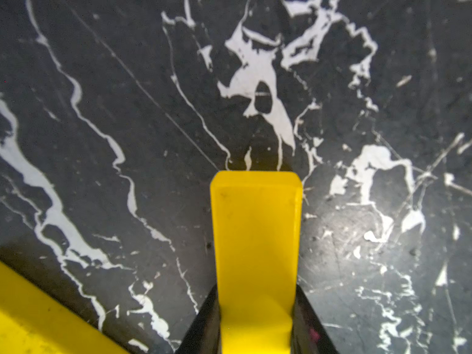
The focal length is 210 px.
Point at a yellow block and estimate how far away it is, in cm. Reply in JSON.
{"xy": [256, 200], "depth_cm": 6.4}
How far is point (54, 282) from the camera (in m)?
0.098
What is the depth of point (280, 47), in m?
0.064
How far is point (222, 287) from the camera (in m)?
0.073
